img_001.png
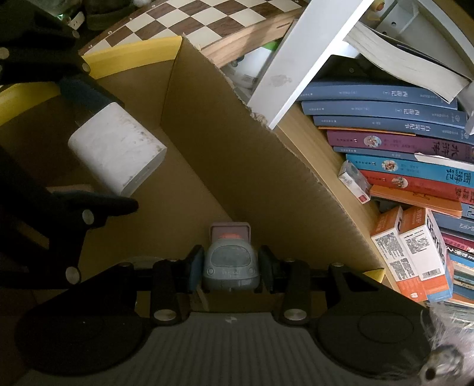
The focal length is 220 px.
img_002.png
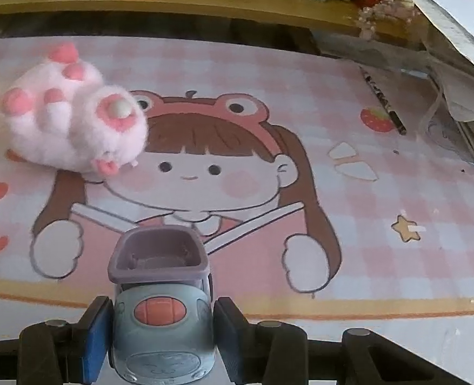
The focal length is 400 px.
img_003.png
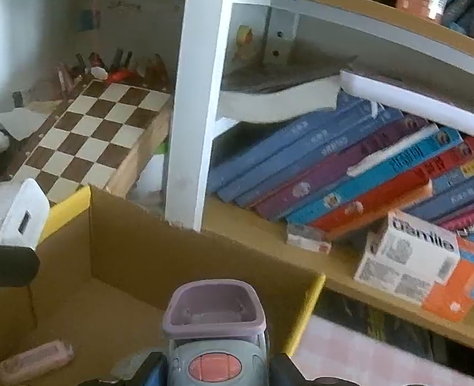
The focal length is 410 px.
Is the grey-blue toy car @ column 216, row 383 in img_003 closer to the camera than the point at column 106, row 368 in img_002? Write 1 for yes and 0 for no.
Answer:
1
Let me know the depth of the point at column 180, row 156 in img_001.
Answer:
9.1in
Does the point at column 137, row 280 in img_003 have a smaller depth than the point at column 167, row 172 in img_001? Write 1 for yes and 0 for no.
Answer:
0
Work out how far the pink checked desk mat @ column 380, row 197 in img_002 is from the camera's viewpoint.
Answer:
12.4in
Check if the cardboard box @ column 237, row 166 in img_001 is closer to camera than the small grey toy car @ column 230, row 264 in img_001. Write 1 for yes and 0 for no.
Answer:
0
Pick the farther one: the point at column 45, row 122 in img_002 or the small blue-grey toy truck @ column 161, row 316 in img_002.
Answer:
the point at column 45, row 122 in img_002
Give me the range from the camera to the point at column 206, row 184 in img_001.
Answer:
8.9in
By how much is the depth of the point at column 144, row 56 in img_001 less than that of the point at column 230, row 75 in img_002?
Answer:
10.6in
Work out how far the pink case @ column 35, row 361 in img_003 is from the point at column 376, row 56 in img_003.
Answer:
22.9in
